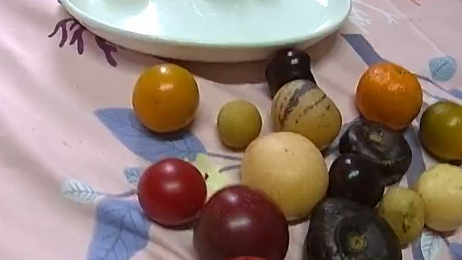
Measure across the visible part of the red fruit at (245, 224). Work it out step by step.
Physical span ~ 3.8 cm
Edge pixels: (195, 226), (287, 223)
Span in the image = sqrt((287 - 195)**2 + (226 - 223)**2) = 92 px
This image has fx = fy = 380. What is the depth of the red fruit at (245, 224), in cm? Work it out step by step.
Depth = focal length * physical span / span in the image = 380 * 3.8 / 92 = 15.7 cm
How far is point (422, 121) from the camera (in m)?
0.235
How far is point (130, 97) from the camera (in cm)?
23.1
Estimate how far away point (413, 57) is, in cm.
30.9
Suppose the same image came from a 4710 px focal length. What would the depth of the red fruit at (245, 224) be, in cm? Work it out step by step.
Depth = focal length * physical span / span in the image = 4710 * 3.8 / 92 = 194.5 cm
